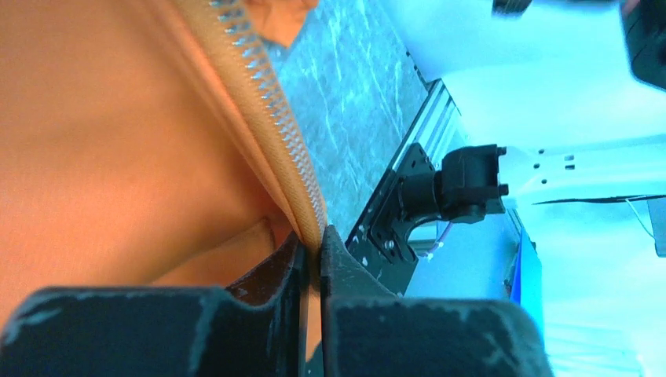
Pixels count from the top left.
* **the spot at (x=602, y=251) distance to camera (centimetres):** 100
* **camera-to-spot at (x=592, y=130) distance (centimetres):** 59
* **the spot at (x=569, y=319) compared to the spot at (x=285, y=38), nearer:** spot at (x=285, y=38)
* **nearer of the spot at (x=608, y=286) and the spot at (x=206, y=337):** spot at (x=206, y=337)
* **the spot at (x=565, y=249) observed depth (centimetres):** 104
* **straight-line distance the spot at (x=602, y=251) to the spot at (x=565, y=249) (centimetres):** 9
